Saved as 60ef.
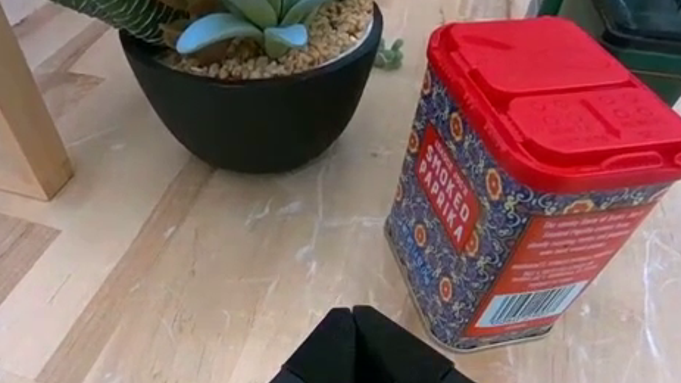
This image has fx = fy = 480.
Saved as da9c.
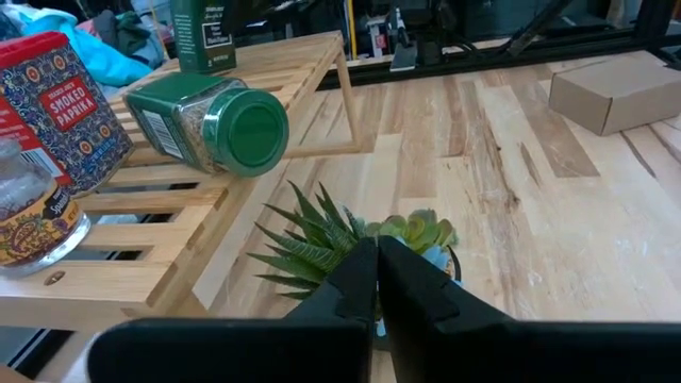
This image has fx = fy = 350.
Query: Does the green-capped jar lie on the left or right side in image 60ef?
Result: right
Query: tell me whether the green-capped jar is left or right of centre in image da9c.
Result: left
